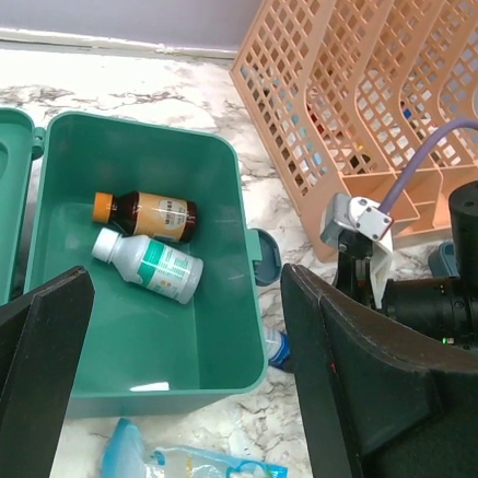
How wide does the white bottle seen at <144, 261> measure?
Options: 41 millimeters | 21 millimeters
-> 41 millimeters
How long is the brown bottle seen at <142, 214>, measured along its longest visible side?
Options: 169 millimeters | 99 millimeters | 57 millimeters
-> 99 millimeters
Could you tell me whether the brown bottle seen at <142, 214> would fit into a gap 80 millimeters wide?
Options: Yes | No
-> Yes
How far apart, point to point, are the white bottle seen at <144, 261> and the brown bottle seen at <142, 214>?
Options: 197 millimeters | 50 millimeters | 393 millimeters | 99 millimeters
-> 50 millimeters
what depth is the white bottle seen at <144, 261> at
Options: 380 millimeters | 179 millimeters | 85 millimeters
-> 380 millimeters
